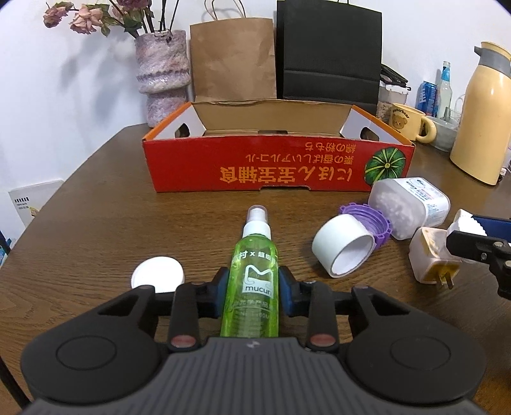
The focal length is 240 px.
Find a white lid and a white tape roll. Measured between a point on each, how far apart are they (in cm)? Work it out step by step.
White lid: pixel (162, 273), depth ~ 16.2 cm
White tape roll: pixel (343, 242), depth ~ 15.5 cm
Offset across the image ~ 13.1 cm
Depth offset = 16.2 - 15.5 = 0.7 cm
Distance = sqrt(offset across the image**2 + depth offset**2) = sqrt(13.1**2 + 0.7**2) = 13.1 cm
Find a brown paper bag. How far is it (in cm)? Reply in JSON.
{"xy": [233, 52], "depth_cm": 47.4}
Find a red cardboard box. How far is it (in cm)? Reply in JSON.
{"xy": [245, 144], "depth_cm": 24.3}
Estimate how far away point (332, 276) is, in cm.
17.9
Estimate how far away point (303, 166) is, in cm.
25.9
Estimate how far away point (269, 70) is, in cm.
50.1
